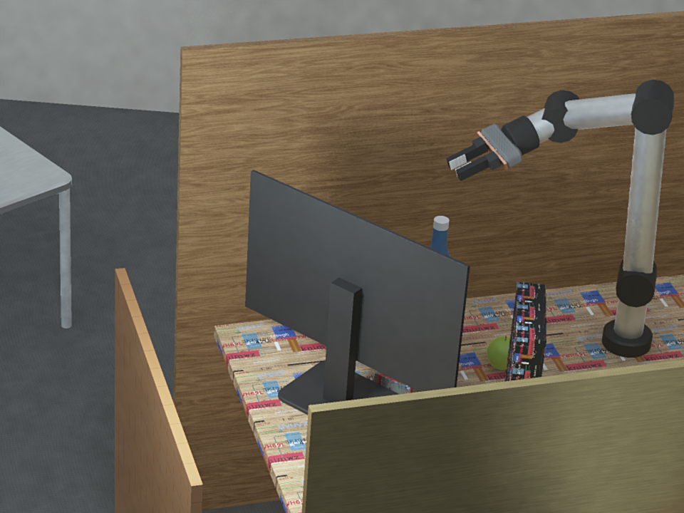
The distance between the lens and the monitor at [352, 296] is 3.76 m.
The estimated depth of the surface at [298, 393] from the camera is 3.93 m.
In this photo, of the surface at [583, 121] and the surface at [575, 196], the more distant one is the surface at [575, 196].
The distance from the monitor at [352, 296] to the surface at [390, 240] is 0.15 m.
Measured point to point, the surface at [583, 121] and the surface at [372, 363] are 0.66 m apart.
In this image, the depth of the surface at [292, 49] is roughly 4.20 m.
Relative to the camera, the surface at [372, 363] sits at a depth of 3.84 m.
